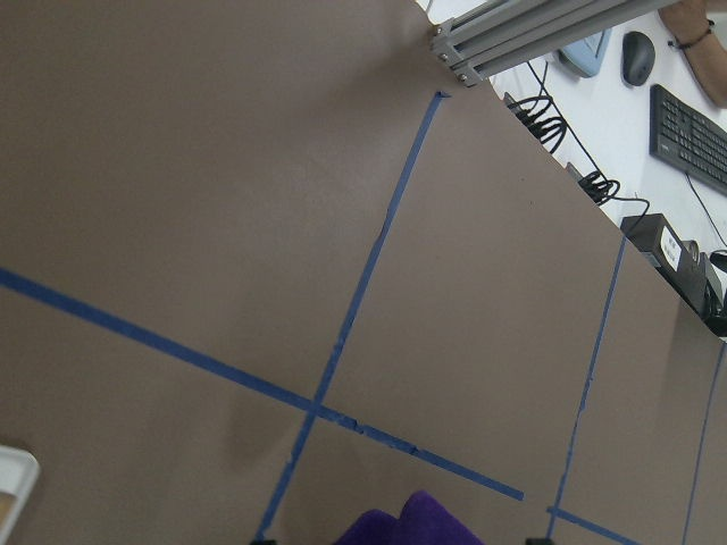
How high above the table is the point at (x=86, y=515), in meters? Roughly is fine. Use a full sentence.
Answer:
Relative to the table, the height of the point at (x=86, y=515) is 0.00 meters.
